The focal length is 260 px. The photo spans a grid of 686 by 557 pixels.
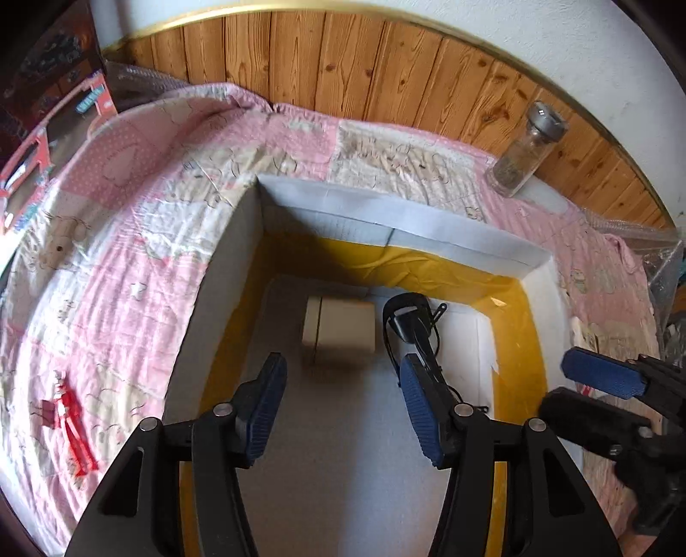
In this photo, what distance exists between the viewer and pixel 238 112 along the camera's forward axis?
381 mm

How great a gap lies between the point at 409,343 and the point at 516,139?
14.78 inches

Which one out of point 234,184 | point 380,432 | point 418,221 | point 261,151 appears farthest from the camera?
point 261,151

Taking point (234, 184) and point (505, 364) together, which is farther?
point (234, 184)

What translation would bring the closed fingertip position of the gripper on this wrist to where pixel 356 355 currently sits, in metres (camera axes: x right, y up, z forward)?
(0.010, -0.012, 0.052)

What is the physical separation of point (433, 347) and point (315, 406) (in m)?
0.119

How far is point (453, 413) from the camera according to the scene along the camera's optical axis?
7.4cm

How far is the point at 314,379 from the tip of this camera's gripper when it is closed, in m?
0.090

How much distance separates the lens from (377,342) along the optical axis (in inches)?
8.98

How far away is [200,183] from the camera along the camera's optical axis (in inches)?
11.63

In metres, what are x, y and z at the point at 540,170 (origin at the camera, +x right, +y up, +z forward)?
(0.412, 0.251, 0.393)

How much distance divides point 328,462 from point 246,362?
0.345 ft

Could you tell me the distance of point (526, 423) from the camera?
0.208ft

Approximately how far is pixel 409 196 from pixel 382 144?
0.127 metres

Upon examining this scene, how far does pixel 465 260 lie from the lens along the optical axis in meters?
0.180

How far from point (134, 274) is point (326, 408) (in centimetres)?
24.8

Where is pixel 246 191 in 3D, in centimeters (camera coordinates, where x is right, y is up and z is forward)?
(-5.4, 5.5, 13.4)

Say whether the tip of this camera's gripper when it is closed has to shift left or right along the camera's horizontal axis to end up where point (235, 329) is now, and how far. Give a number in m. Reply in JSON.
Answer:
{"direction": "left", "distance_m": 0.070}

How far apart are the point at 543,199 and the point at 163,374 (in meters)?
0.672

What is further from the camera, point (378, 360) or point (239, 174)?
point (239, 174)

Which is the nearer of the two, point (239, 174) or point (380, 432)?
point (380, 432)

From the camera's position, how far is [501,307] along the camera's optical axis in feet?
0.707

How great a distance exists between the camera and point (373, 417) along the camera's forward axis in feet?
0.657

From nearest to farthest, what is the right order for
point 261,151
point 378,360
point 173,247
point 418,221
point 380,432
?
point 418,221 < point 380,432 < point 378,360 < point 173,247 < point 261,151

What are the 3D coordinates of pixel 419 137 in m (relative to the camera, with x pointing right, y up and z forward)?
(0.133, 0.266, 0.389)

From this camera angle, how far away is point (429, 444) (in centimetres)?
7.3

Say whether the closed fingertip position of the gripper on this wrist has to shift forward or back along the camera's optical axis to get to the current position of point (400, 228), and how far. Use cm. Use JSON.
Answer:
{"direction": "forward", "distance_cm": 3.1}
